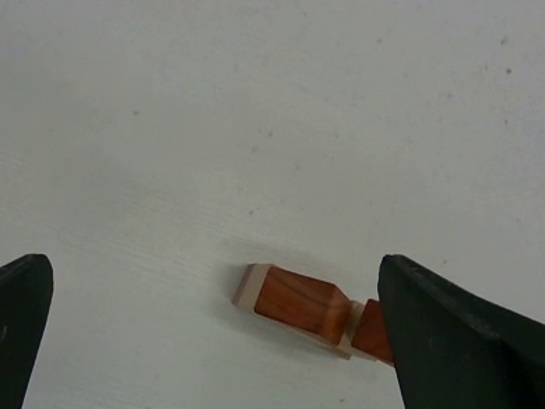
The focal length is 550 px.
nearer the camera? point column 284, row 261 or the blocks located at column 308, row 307 Looks like the blocks located at column 308, row 307.
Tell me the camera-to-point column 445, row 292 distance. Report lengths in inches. Estimated at 4.6 inches.
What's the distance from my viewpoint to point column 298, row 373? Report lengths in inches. The depth is 14.8 inches.
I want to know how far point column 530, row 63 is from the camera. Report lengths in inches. 19.7 inches from the camera.
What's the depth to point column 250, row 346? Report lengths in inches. Roughly 14.4 inches.
